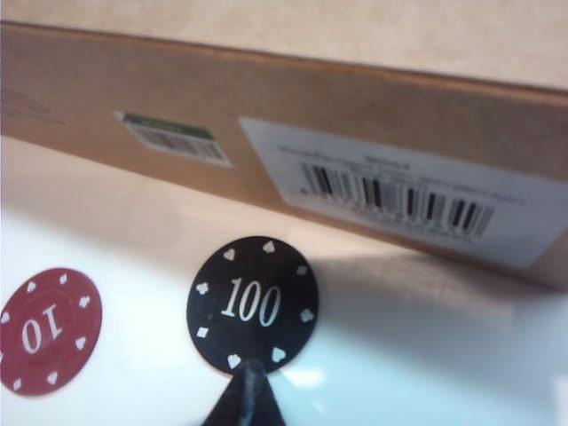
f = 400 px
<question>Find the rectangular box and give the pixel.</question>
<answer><267, 116></answer>
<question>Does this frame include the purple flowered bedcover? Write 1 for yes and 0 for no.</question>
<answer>0</answer>
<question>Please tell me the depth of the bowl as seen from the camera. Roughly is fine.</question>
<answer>not visible</answer>
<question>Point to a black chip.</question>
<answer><253, 304></answer>
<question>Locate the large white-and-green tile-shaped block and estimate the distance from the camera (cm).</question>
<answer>no large white-and-green tile-shaped block in view</answer>
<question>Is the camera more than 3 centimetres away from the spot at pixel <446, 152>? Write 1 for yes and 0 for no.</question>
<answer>1</answer>
